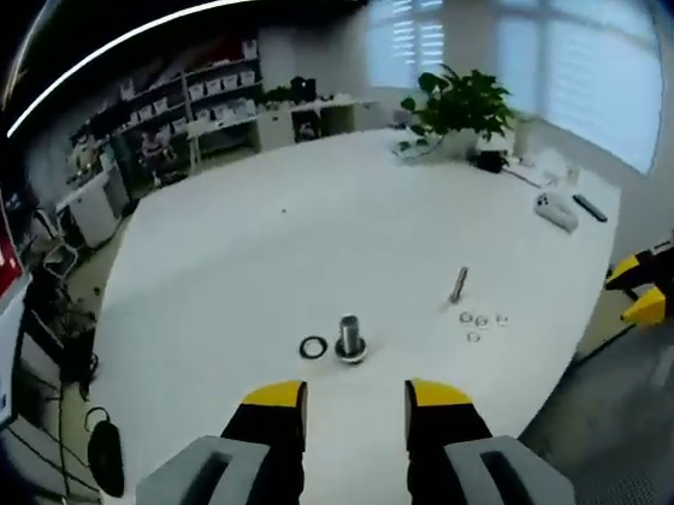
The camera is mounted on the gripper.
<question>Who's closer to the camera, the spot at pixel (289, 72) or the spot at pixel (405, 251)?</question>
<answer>The spot at pixel (405, 251)</answer>
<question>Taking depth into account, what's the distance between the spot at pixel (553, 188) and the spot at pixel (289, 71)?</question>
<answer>Approx. 16.9 ft</answer>
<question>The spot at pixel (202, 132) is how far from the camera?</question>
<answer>Approx. 7.4 ft</answer>
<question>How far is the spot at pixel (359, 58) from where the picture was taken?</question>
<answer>Approx. 11.0 ft</answer>
